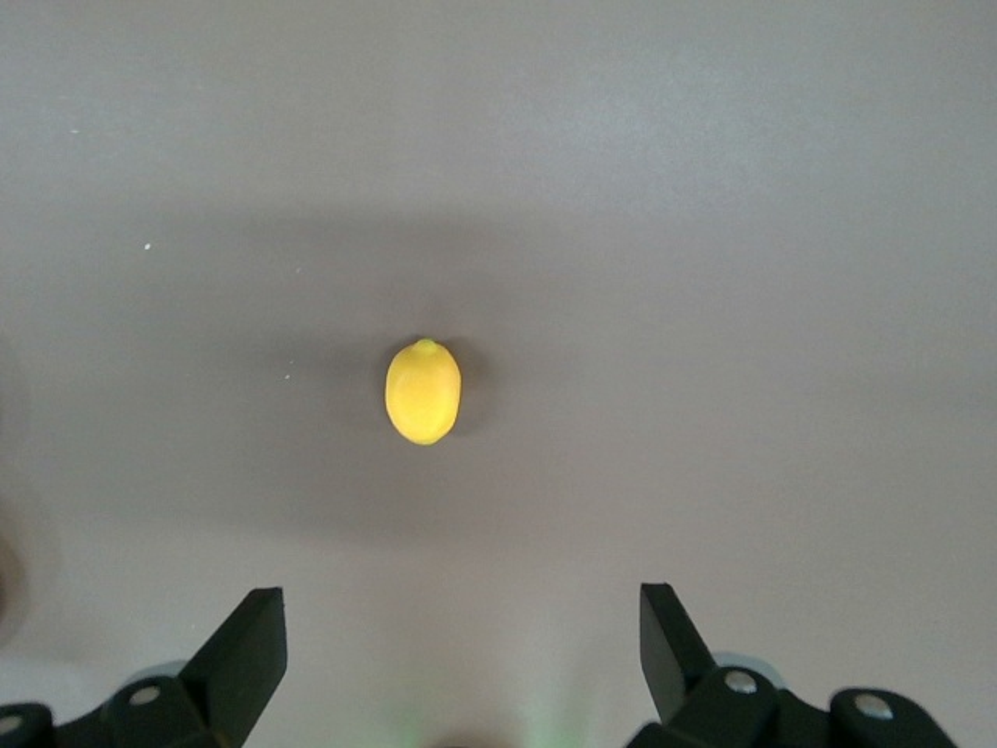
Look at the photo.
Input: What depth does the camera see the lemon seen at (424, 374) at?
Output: 49 cm
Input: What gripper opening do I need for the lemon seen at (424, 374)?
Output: 6 cm
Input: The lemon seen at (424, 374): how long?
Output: 9 cm
